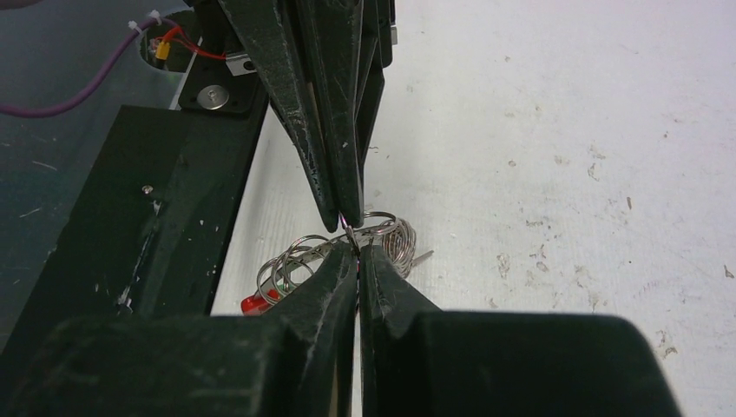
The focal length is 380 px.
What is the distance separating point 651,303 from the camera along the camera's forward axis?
301 mm

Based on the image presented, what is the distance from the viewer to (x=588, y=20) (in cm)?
44.5

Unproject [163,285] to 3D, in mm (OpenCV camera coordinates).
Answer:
(-157, 60, 291)

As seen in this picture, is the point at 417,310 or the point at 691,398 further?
the point at 691,398

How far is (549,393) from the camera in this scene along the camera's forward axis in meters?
0.030

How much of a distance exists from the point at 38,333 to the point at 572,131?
0.486 m

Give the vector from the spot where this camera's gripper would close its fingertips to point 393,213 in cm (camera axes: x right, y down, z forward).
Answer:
(2.7, -1.4, 17.7)

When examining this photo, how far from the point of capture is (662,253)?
32.0 centimetres

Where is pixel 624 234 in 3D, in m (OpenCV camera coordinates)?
(0.226, 0.024, 0.326)

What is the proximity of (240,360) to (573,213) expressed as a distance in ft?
1.176

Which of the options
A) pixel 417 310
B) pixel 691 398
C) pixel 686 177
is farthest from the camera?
pixel 686 177

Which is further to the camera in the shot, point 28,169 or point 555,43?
point 555,43

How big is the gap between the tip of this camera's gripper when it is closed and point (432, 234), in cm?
18.1

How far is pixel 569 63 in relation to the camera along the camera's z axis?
0.413 metres

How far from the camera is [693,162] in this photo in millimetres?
361

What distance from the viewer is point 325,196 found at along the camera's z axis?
136mm

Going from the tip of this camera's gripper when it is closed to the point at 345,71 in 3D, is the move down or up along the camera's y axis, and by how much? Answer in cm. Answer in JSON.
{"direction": "up", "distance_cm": 6.2}

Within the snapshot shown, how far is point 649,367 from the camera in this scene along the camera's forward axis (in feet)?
0.104

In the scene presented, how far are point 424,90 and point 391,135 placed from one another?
67mm

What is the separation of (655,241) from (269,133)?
1.180ft

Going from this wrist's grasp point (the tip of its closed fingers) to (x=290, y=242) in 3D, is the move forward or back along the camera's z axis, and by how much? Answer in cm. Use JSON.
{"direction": "forward", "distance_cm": 16.2}

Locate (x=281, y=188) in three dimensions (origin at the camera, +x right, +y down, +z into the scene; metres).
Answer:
(-0.074, -0.017, 0.333)

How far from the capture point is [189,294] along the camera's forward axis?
29.0cm

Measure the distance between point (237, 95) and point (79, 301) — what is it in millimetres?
219

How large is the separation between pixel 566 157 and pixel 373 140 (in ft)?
0.607

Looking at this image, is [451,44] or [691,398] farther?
[451,44]

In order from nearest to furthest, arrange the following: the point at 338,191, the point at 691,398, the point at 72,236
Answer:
the point at 338,191 < the point at 691,398 < the point at 72,236
